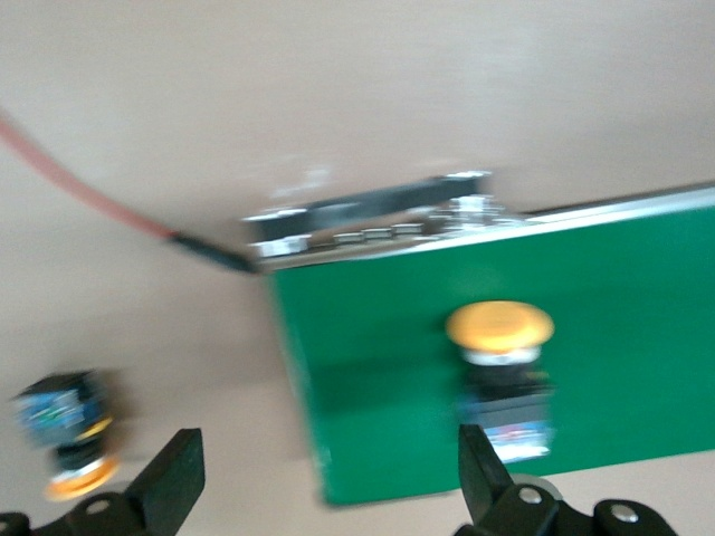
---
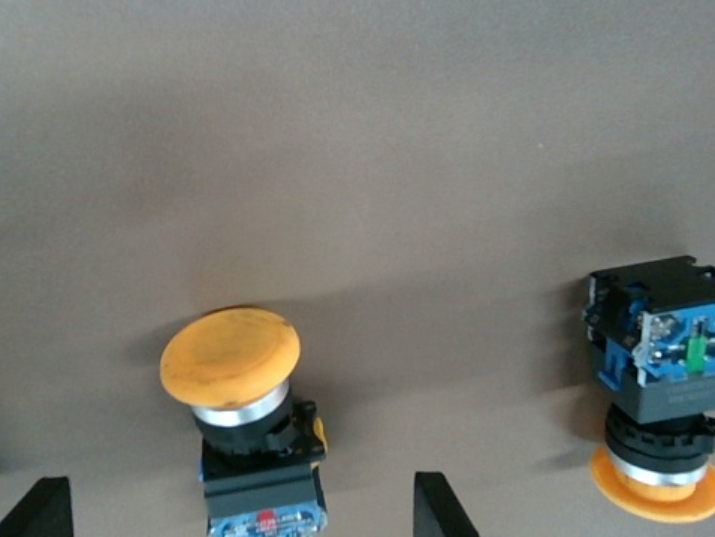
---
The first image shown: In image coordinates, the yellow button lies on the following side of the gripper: right.
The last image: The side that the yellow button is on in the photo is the left.
